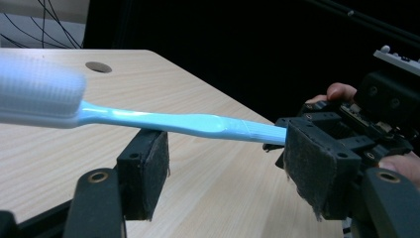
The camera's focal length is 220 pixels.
In this image, is the handle at [183, 122] over 20 centimeters away from the camera?
Answer:
No.
From where the camera is, is pixel [52, 175] the more distant one compared to pixel [78, 34]?
Answer:
No.
Estimate the distance from the camera to pixel [335, 102]. Answer in cm. Round it.
Answer:
21
How much farther into the scene does pixel [204, 156] lie than pixel [381, 173]? Answer in cm. Round it.
Answer:
27
For pixel [208, 91] and pixel [92, 68], whose distance to the camera is larger?
Answer:
pixel [208, 91]
